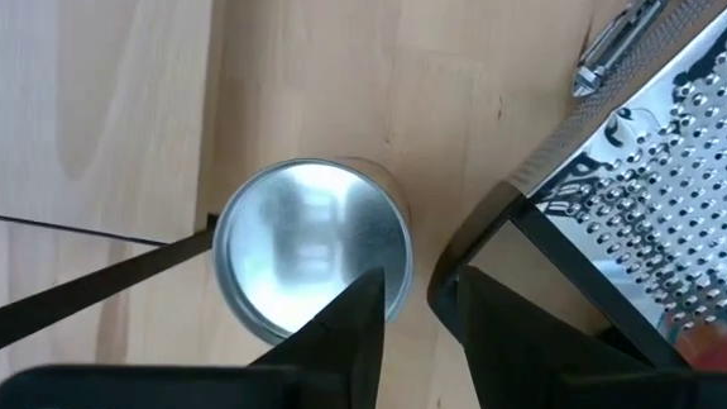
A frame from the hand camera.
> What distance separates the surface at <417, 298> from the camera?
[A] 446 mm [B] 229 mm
B
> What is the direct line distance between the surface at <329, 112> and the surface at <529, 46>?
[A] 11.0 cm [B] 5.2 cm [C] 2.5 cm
A
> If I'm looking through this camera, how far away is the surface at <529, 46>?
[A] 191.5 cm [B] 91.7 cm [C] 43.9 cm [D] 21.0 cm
D
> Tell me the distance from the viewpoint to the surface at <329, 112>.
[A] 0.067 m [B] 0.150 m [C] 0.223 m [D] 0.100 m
C
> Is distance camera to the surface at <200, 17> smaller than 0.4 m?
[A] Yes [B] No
A
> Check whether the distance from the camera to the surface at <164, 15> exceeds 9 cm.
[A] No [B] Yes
B
